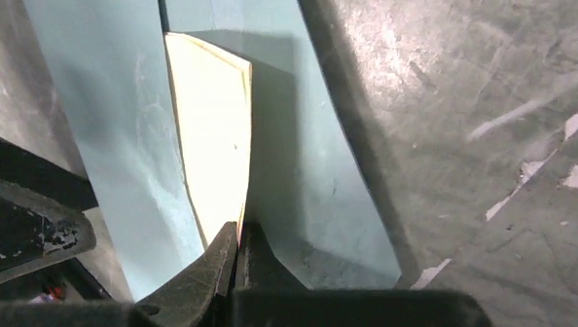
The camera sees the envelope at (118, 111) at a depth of 171 millimeters.
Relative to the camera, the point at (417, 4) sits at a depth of 87 millimeters.
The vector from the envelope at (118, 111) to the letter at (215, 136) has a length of 60 millimeters.
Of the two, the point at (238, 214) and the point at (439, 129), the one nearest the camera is the point at (439, 129).
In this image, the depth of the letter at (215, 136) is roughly 135 millimeters.
